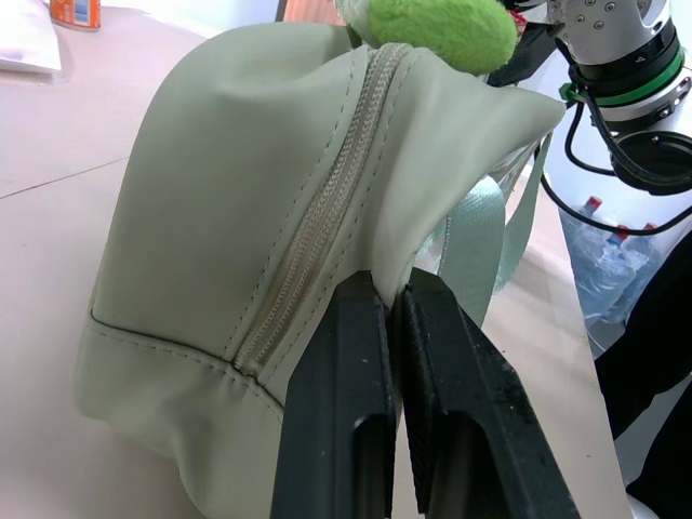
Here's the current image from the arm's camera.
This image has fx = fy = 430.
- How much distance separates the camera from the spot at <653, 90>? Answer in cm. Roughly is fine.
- Around 28 cm.
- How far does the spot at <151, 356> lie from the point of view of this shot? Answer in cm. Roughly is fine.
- The spot at <151, 356> sits about 12 cm away.
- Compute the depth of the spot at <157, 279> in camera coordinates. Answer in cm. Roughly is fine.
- Roughly 11 cm from the viewpoint.
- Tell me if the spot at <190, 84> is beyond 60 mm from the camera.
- Yes
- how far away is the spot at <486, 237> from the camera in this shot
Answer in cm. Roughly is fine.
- Approximately 12 cm.
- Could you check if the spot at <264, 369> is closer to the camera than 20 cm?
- Yes
